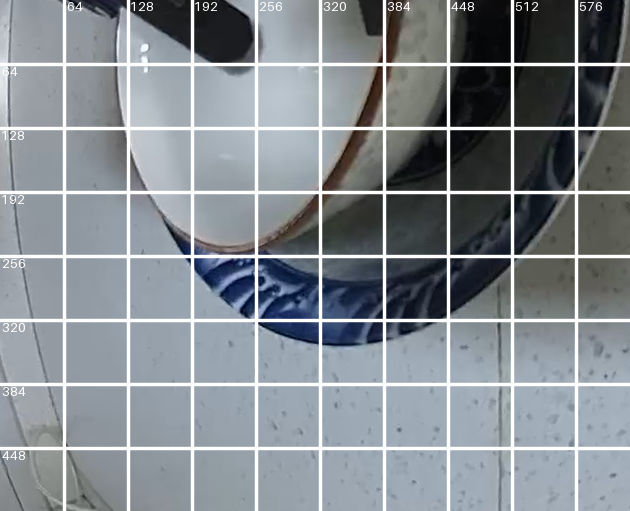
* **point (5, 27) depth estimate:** 50 cm
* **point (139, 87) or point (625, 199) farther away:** point (139, 87)
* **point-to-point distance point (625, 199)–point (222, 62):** 14 cm
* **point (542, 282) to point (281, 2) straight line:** 13 cm
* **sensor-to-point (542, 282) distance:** 14 cm
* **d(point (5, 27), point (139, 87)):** 46 cm
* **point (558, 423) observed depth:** 15 cm
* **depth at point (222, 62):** 19 cm
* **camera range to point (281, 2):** 18 cm
